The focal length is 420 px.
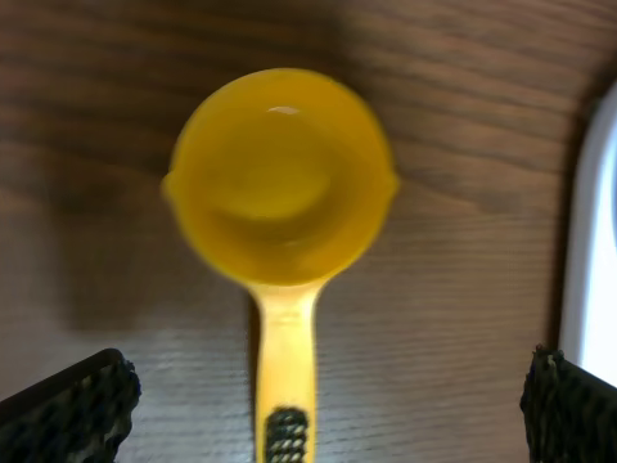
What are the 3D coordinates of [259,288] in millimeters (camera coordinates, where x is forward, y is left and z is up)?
(128, 15, -17)

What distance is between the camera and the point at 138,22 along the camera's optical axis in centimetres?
14.2

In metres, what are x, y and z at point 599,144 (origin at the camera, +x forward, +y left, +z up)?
(0.167, -0.123, 0.037)

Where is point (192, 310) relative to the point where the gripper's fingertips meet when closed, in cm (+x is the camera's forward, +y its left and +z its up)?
(5.6, 4.6, 0.6)

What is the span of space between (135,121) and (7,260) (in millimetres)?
60

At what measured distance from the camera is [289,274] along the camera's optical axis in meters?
0.135

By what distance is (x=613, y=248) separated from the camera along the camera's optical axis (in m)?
0.165

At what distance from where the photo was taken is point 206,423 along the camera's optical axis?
0.154m

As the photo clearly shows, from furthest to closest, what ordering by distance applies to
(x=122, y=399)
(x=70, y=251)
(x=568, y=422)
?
(x=70, y=251), (x=122, y=399), (x=568, y=422)

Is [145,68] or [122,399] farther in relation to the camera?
[145,68]

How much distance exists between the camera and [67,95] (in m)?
0.139

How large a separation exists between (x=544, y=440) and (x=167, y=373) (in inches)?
4.67

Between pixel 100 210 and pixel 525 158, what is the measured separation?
170mm

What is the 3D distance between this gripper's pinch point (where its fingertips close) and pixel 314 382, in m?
0.055

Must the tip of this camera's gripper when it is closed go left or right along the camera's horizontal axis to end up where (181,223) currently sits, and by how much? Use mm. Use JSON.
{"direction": "left", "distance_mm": 40}

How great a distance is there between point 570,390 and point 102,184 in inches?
5.66

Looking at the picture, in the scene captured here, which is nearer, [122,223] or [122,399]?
[122,399]

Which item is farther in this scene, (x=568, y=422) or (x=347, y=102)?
(x=347, y=102)

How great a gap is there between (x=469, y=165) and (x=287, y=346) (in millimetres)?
106

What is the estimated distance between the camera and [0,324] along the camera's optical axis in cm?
13.8

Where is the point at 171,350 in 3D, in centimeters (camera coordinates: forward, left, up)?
(15.0, 4.8, -4.2)

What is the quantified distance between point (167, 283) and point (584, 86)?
0.198 metres

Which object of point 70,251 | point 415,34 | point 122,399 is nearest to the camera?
point 122,399

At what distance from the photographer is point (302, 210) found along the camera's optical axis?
15.4 cm

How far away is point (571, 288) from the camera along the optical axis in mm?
174

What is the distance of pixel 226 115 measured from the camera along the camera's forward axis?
12.9 centimetres

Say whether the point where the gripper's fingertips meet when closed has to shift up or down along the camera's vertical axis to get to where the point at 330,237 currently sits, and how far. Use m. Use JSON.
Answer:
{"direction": "up", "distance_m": 0.032}
